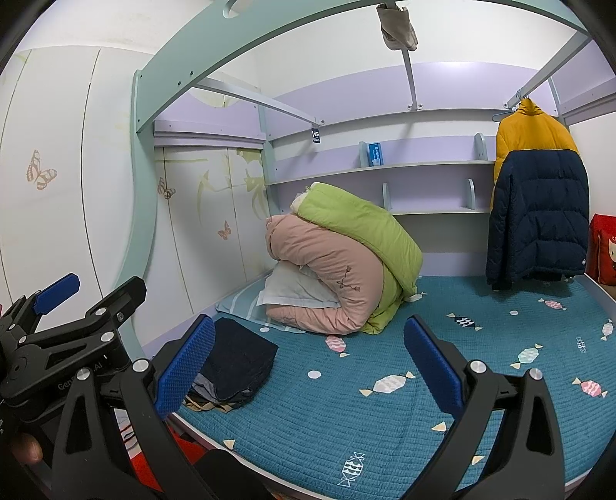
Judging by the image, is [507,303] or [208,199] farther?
[208,199]

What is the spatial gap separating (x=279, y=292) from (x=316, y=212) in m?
0.358

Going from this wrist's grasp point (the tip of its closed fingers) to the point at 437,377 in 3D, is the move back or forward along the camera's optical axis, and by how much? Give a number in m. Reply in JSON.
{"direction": "back", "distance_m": 0.054}

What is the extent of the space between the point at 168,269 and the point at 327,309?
68.2 cm

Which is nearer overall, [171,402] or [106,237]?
[171,402]

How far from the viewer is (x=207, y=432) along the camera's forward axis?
0.458m

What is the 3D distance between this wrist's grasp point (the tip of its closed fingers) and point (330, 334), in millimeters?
816

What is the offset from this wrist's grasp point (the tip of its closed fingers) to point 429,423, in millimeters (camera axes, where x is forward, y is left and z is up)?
(278, -295, -381)

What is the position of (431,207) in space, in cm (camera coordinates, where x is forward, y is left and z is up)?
(110.4, -64.3, 23.1)

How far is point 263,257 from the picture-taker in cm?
146.3

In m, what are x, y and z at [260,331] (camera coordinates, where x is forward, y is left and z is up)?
(0.966, 0.199, -0.340)

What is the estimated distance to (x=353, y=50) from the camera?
1.014m

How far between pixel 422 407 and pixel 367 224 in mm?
690

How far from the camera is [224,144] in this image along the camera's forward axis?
112.9 cm

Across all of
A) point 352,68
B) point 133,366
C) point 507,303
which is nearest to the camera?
point 133,366

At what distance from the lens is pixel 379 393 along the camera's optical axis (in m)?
0.557

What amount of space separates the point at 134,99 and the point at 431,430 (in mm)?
1464

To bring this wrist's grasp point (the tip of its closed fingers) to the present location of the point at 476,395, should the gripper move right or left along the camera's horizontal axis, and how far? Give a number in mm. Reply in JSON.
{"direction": "right", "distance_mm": 54}

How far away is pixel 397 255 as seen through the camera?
0.890 m

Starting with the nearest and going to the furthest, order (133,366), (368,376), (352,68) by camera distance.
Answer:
(133,366)
(368,376)
(352,68)

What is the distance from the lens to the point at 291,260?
3.176 feet

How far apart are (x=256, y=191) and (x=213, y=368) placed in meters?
1.078

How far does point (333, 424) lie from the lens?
480mm

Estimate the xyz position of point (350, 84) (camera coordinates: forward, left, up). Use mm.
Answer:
(1091, -244, 944)

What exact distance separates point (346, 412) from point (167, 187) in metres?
1.059

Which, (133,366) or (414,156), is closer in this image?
(133,366)

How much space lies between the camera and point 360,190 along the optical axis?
1.242m
